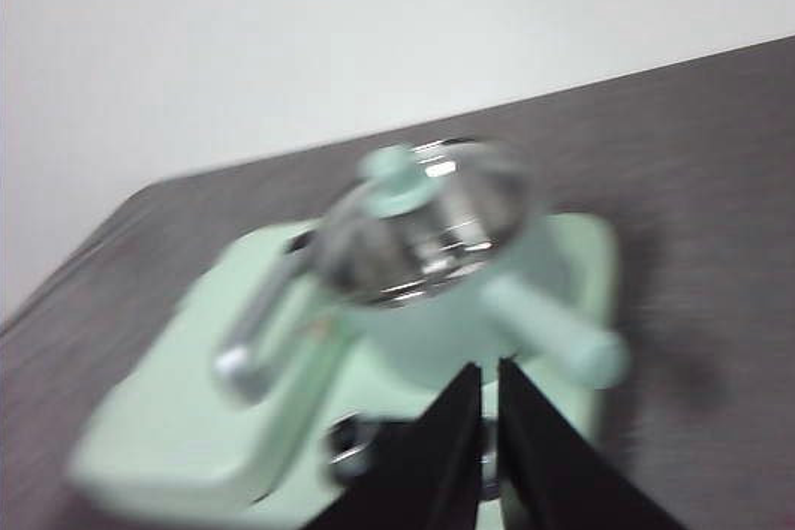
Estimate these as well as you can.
[request] Would the gripper have to move left or right to meet the steamer seen at 446,271?
[reply] In this image, the steamer seen at 446,271 sits on the gripper's left.
[request] How far ahead of the fingertips, in the direction they point, is the steamer seen at 446,271?
[reply] Ignoring sideways offset, the steamer seen at 446,271 is ahead of the fingertips along the tool axis by 0.226 meters.
